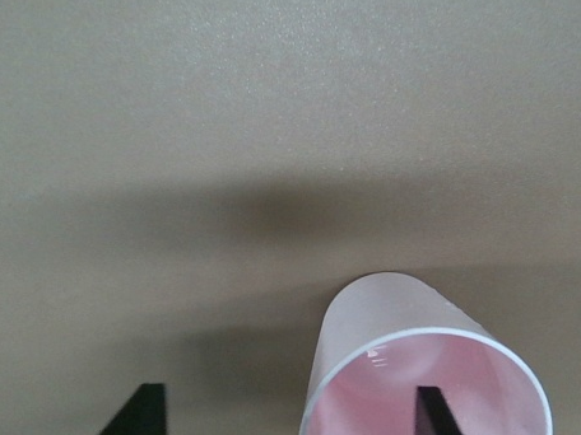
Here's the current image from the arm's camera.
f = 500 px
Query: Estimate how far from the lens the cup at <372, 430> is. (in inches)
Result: That's 7.7 in.
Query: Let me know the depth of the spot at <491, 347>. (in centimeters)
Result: I'd estimate 16.4 cm.
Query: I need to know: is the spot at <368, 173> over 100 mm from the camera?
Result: yes
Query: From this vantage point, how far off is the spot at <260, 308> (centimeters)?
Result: I'd estimate 22.2 cm.
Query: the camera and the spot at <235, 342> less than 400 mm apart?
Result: yes
